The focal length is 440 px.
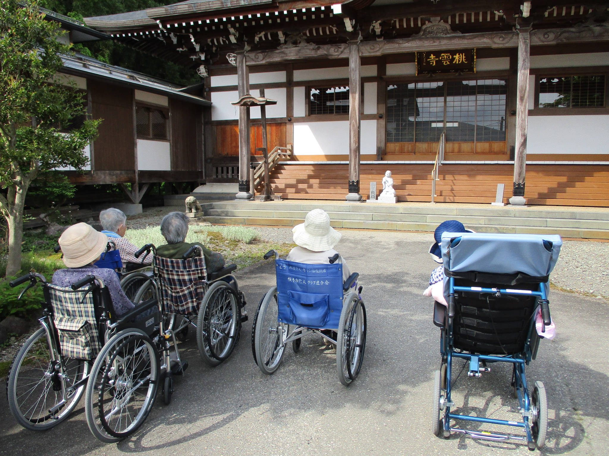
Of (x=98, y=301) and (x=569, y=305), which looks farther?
(x=569, y=305)

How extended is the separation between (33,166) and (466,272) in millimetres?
4704

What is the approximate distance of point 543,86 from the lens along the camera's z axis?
13133 mm

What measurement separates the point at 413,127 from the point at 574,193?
5.26 meters

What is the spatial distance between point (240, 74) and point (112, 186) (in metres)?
5.34

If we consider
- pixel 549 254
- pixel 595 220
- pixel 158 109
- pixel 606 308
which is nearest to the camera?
pixel 549 254

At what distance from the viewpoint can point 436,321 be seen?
2984mm

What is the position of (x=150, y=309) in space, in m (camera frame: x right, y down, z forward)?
(-1.10, 0.58, 3.11)

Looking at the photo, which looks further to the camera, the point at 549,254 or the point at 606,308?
the point at 606,308

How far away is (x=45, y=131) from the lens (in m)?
4.79

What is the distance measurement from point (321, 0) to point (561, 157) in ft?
27.6

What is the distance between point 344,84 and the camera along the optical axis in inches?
574

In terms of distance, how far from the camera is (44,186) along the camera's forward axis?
9.08m

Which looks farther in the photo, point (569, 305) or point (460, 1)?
point (460, 1)

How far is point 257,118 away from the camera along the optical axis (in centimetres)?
1595

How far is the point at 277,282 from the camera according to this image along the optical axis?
337 cm

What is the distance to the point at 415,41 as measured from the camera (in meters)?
11.3

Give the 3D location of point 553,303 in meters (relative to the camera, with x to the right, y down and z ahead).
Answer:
(2.95, 0.89, 5.16)

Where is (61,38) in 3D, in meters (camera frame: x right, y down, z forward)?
(-8.51, -6.64, 15.27)

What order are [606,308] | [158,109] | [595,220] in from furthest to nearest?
[158,109], [595,220], [606,308]

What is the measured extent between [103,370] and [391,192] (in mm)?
9811

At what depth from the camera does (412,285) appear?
19.3 feet

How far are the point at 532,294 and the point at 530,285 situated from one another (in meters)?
0.08
